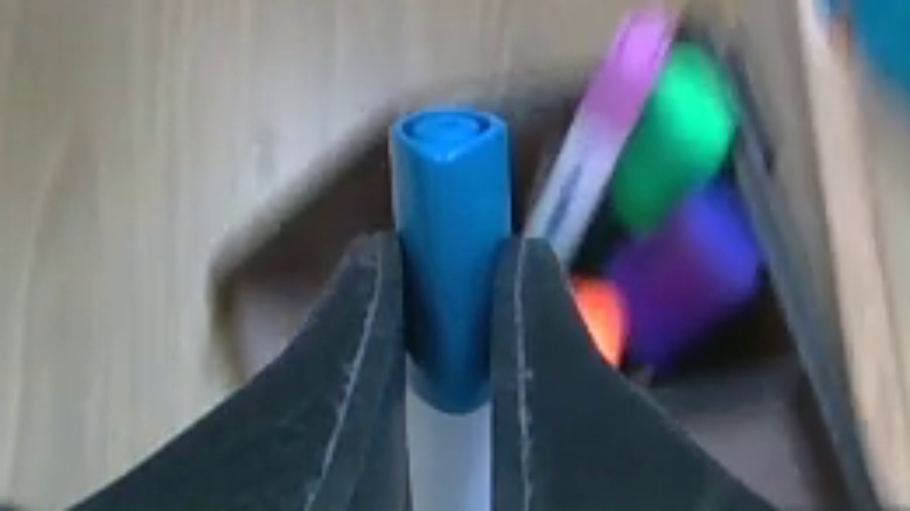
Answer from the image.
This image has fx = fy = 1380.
**How long is the blue cap from one end to the other, in cm?**
Approx. 3.1cm

